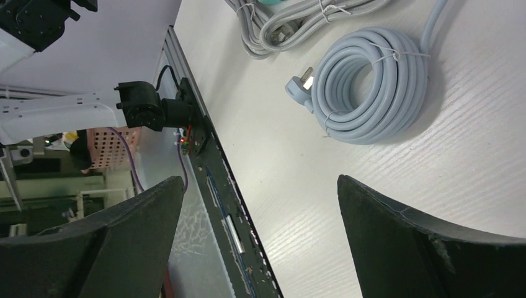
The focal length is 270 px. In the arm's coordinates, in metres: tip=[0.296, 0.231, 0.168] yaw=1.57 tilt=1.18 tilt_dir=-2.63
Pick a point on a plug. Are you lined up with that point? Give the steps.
Plug: pixel (298, 86)
Spot straight below the gripper: (390, 172)
Gap right in the image ~ -0.088 m
Gap up in the image ~ 0.096 m
Image right, in the arm's axes = (cos(yaw), sin(yaw)) = (cos(1.57), sin(1.57)) = (0.001, 1.000)
Image up, in the arm's axes = (-sin(yaw), cos(yaw)) = (-1.000, 0.001)
Move = gap right * image right + gap up * image up = -0.088 * (0.001, 1.000) + 0.096 * (-1.000, 0.001) = (-0.096, -0.088) m
Goal = tip + move = (0.296, 0.231) + (-0.096, -0.088) = (0.200, 0.143) m
Distance to move = sqrt((-0.096)**2 + (-0.088)**2) = 0.130 m
Lined up (within 0.02 m)? 0.130 >= 0.02, so no
